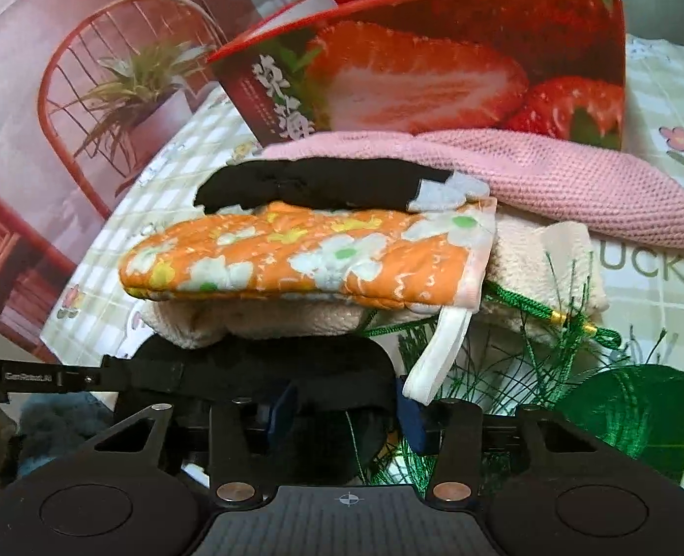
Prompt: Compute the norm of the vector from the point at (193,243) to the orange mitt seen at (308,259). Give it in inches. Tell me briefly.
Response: roughly 3.0 inches

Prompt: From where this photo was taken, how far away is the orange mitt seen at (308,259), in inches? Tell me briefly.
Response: Roughly 5.2 inches from the viewpoint.

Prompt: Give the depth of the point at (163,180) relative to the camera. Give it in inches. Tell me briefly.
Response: About 18.2 inches.

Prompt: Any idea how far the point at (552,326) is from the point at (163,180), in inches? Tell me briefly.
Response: About 19.7 inches, straight-line.

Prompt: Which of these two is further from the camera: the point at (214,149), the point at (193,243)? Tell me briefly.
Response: It's the point at (214,149).

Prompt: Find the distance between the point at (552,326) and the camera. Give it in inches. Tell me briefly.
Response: About 4.8 inches from the camera.

